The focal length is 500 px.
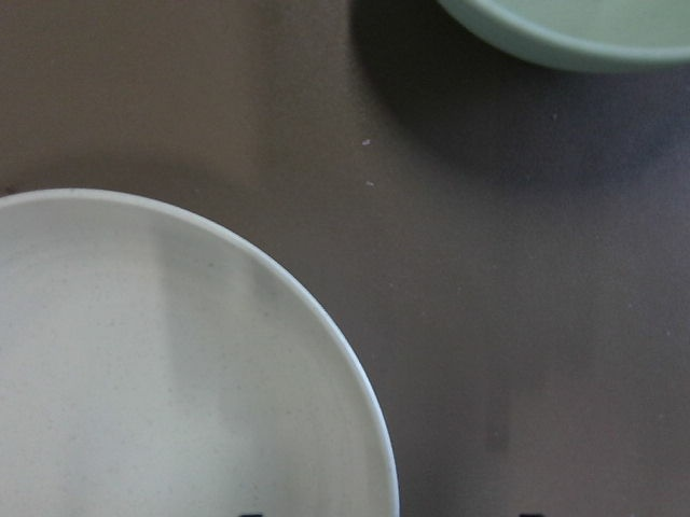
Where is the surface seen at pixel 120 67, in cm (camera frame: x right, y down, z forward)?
(-8.1, -6.8, 17.9)

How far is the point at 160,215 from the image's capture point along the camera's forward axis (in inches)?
6.31

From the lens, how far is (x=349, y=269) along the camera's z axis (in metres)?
0.176

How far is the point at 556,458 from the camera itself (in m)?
0.172

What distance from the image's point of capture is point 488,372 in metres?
0.173

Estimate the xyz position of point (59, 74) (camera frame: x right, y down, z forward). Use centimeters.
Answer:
(-10.4, -6.6, 18.0)

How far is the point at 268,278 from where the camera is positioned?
16.4cm

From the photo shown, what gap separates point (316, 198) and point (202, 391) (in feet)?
0.263

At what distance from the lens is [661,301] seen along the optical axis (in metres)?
0.168

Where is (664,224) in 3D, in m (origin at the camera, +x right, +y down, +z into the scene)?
(0.107, -0.011, 0.167)

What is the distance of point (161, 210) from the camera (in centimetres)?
15.9

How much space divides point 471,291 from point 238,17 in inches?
4.95

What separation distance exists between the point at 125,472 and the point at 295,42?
166 millimetres

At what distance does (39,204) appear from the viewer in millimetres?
159

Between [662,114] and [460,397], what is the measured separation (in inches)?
4.62

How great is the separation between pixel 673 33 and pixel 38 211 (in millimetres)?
195

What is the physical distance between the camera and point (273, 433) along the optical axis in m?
0.177

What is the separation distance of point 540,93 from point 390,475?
135 mm
